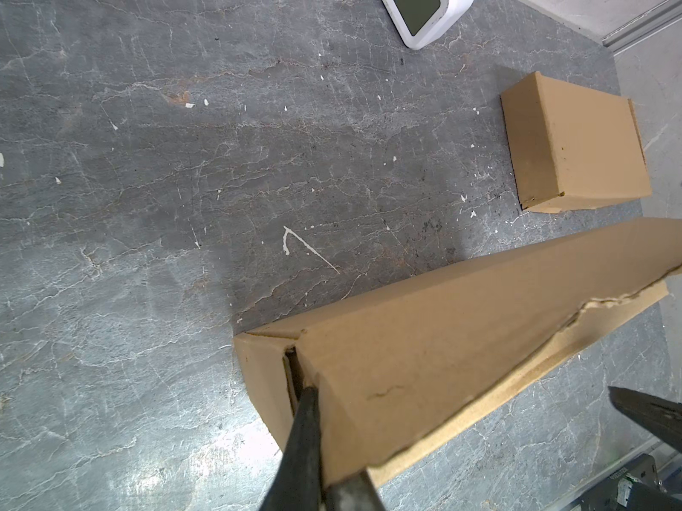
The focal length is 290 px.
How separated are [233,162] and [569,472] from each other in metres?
0.568

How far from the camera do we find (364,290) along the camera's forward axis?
0.975 ft

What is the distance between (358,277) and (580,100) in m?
0.432

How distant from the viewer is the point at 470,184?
38.7 centimetres

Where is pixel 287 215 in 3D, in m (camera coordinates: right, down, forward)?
(-0.051, -0.036, 0.266)

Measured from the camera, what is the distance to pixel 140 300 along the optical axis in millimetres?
207

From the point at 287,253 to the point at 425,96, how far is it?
0.864ft

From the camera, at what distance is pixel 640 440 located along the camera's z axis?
0.520 meters

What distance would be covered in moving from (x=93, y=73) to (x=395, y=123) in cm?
28.8

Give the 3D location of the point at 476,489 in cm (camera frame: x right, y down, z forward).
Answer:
(15.1, 24.5, 34.5)

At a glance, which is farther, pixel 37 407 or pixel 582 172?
pixel 582 172

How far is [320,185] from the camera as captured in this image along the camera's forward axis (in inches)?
11.21

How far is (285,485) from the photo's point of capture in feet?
0.203

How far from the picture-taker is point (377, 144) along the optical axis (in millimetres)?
322

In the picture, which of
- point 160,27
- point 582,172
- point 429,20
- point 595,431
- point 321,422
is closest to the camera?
point 321,422

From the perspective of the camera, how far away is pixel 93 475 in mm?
188

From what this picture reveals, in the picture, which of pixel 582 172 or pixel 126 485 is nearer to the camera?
pixel 126 485

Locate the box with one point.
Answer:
[445,354]
